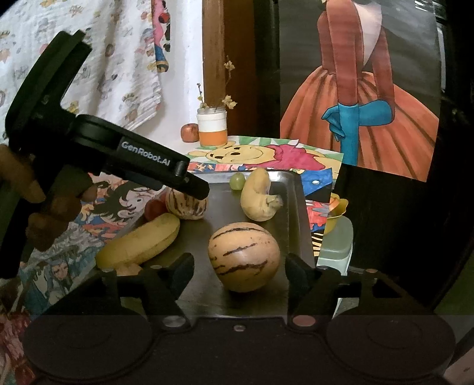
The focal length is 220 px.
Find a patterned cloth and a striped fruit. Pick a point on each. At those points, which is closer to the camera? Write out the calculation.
Patterned cloth: at (115, 86), depth ≈ 42.1 cm
Striped fruit: at (244, 253), depth ≈ 13.8 cm
Compare the depths: 13.8 < 42.1
Closer: striped fruit
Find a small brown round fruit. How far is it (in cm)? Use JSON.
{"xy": [190, 131], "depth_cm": 63.2}
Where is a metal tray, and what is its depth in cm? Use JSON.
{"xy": [204, 297], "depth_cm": 16.1}
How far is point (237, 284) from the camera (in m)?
0.141
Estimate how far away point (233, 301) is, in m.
0.156
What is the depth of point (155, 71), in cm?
49.4
